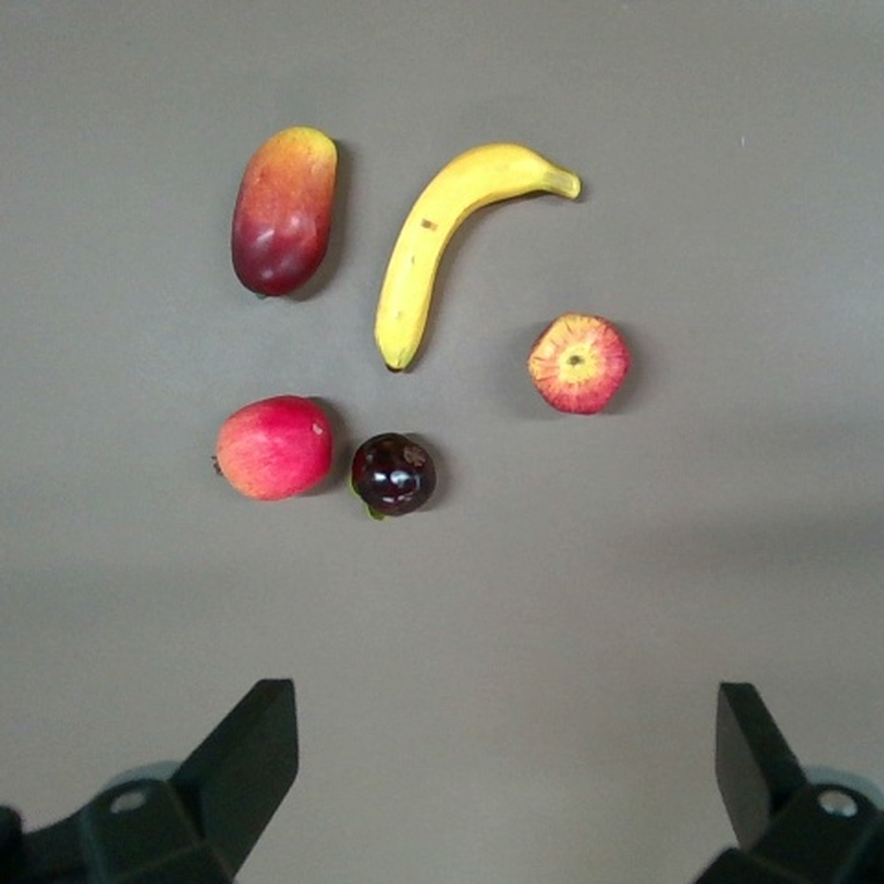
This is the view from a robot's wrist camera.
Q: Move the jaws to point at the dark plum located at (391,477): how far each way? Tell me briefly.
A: 10.3 cm to the left and 1.3 cm up.
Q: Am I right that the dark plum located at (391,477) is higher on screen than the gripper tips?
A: Yes.
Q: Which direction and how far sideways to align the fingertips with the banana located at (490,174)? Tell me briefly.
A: Maybe 3.2 cm to the left.
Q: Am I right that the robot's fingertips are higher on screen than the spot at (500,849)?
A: Yes.
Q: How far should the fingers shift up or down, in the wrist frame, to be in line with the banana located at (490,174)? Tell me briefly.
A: Target offset 22.5 cm up.
